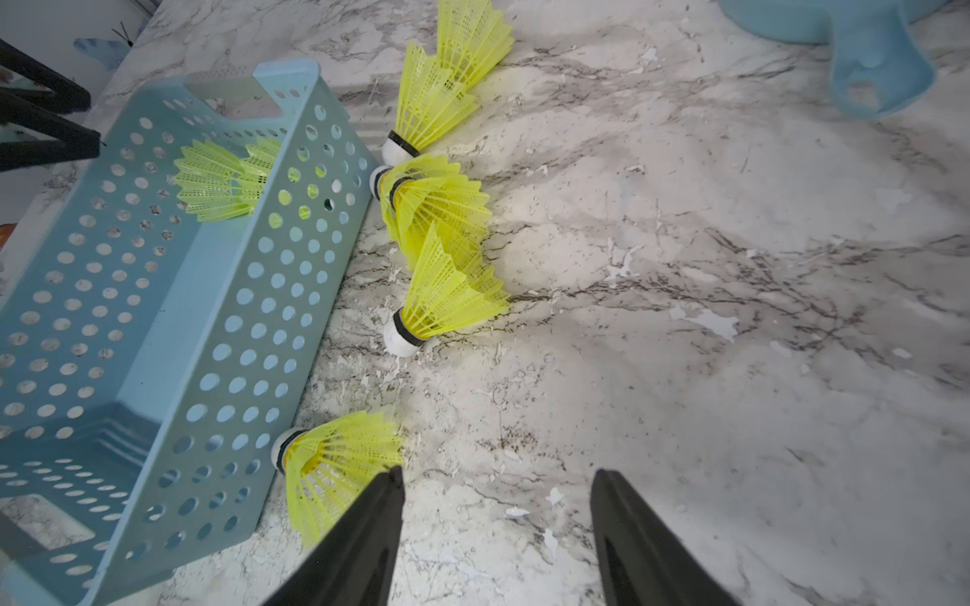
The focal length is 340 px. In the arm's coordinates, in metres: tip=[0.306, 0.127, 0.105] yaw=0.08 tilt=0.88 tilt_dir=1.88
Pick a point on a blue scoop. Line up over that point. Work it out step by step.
Blue scoop: pixel (884, 72)
Where the gripper would land: (538, 472)
Gap right in the picture ≈ 0.188 m
Gap up in the picture ≈ 0.177 m
Picture right, in the arm's axes = (cos(yaw), sin(yaw)) = (cos(0.08), sin(0.08)) = (0.997, 0.080)
Picture up, in the arm's axes = (-sin(yaw), cos(yaw)) = (-0.080, 0.997)
Move = gap right × picture right + gap up × picture up = 0.188 × (0.997, 0.080) + 0.177 × (-0.080, 0.997) = (0.173, 0.192) m
Goal = tip + move = (0.306, 0.127) + (0.173, 0.192) = (0.479, 0.319) m
Length of the move = √(0.173² + 0.192²) = 0.258 m
Already lined up (within 0.02 m)? 0.258 ≥ 0.02, so no
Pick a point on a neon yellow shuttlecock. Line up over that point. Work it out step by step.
Neon yellow shuttlecock: pixel (331, 459)
Where the gripper would land: (538, 472)
Gap right in the picture ≈ -0.113 m
Gap up in the picture ≈ 0.005 m
Picture right, in the arm's axes = (cos(yaw), sin(yaw)) = (cos(0.08), sin(0.08)) = (0.997, 0.080)
Picture up, in the arm's axes = (-sin(yaw), cos(yaw)) = (-0.080, 0.997)
Move = gap right × picture right + gap up × picture up = -0.113 × (0.997, 0.080) + 0.005 × (-0.080, 0.997) = (-0.113, -0.004) m
Goal = tip + move = (0.306, 0.127) + (-0.113, -0.004) = (0.193, 0.123) m
Length of the move = √((-0.113)² + (-0.004)²) = 0.113 m
Already lined up (within 0.02 m)? 0.113 ≥ 0.02, so no
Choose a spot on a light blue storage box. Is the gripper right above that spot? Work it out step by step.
Light blue storage box: pixel (163, 316)
Where the gripper would land: (538, 472)
Gap right in the picture ≈ -0.326 m
Gap up in the picture ≈ 0.110 m
Picture right, in the arm's axes = (cos(yaw), sin(yaw)) = (cos(0.08), sin(0.08)) = (0.997, 0.080)
Picture up, in the arm's axes = (-sin(yaw), cos(yaw)) = (-0.080, 0.997)
Move = gap right × picture right + gap up × picture up = -0.326 × (0.997, 0.080) + 0.110 × (-0.080, 0.997) = (-0.334, 0.084) m
Goal = tip + move = (0.306, 0.127) + (-0.334, 0.084) = (-0.028, 0.211) m
Length of the move = √((-0.334)² + 0.084²) = 0.344 m
Lined up (within 0.02 m)? 0.344 ≥ 0.02, so no
